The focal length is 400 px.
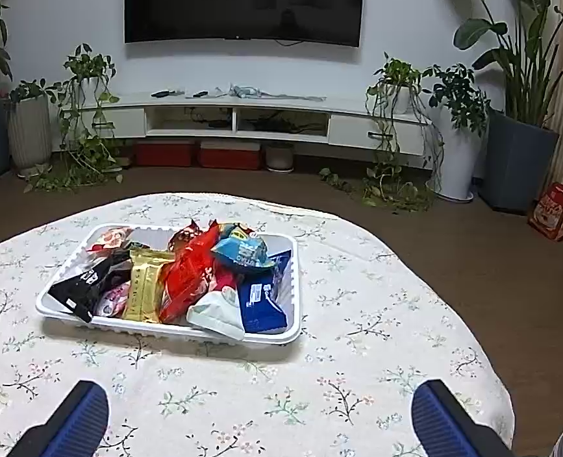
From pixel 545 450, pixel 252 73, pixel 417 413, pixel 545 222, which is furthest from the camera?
pixel 252 73

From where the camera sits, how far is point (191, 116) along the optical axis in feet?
6.918

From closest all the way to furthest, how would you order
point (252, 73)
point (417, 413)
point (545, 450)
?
1. point (417, 413)
2. point (545, 450)
3. point (252, 73)

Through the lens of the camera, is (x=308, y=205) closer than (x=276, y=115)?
Yes

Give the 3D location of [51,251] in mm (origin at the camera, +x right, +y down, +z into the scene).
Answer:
(-323, 26, 495)

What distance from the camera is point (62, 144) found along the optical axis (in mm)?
2062

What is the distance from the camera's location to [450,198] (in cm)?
207.8

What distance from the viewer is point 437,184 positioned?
2.072m

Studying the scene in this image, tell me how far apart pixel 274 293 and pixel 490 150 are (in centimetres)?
201.1

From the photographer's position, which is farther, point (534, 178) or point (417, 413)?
point (534, 178)

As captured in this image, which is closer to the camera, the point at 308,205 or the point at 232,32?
the point at 308,205

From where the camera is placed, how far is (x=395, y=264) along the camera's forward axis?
0.516 m

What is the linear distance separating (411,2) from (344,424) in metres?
2.266

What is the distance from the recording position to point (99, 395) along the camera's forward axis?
0.096m

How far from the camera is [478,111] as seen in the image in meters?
1.857

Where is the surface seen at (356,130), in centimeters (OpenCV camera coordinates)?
(38.1, -49.7, 195.4)

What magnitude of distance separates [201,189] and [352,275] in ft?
5.020

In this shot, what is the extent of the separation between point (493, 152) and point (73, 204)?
217.5 centimetres

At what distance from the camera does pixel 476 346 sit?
1.267 feet

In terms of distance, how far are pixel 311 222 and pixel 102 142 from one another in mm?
1722

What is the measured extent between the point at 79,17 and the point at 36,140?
2.574ft

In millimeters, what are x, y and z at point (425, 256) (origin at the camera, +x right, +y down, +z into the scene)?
(574, 100, 1512)

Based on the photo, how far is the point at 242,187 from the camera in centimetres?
196.8
